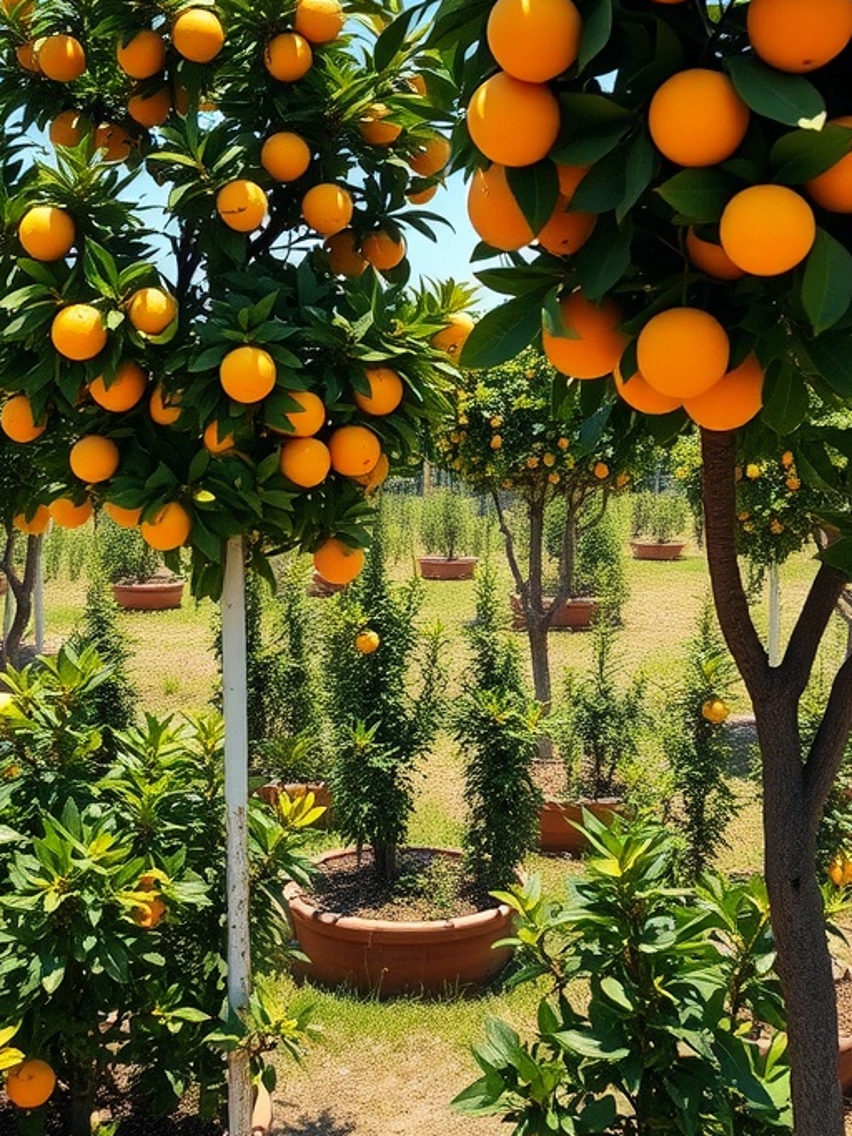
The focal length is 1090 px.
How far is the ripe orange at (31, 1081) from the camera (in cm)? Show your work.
Endpoints: (5, 1084), (56, 1084)
Physical span: about 11.2 cm
Apparent span = 56 - 5 = 51 px
Depth = focal length * physical span / apparent span = 1090 * 11.2 / 51 = 239.4 cm
